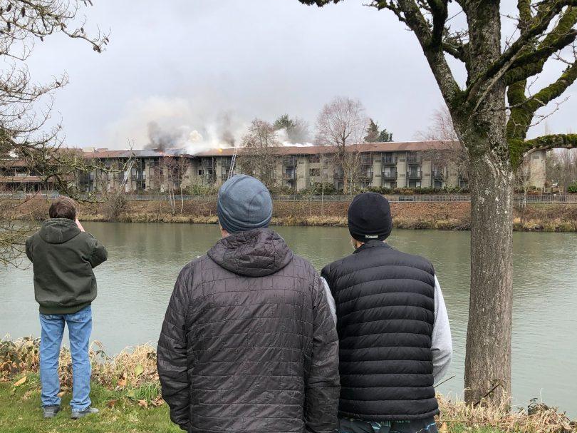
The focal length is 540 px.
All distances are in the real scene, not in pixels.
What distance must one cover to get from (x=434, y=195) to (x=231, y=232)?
161ft

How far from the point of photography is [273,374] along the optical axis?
6.53 ft

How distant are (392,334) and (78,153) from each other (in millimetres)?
7539

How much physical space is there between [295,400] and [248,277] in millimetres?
496

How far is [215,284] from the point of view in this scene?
78.8 inches

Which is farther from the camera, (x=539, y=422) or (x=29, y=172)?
(x=29, y=172)

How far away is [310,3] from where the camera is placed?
198 inches

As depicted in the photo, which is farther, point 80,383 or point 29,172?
point 29,172

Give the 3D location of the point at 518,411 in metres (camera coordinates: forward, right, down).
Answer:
(5.99, 2.53, 2.14)

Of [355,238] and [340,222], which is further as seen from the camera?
[340,222]

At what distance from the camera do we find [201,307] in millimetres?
1996

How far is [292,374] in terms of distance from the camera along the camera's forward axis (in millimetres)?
2019

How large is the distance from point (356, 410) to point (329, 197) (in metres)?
48.6

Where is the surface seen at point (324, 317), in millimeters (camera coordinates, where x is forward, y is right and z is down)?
(2082, 138, 385)

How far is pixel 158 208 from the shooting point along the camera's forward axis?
4861cm

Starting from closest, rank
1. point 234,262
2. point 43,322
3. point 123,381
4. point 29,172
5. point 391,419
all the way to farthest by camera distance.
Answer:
point 234,262 < point 391,419 < point 43,322 < point 123,381 < point 29,172

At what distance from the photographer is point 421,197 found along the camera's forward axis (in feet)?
158

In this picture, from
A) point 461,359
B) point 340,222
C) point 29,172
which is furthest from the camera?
point 340,222

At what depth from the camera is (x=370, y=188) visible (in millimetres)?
59912

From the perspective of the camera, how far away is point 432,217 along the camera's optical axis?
39769 millimetres

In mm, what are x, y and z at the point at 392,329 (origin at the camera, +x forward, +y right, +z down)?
(2379, 457, 496)

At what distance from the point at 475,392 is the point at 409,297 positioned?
3.48 metres

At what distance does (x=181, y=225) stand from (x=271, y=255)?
3997cm
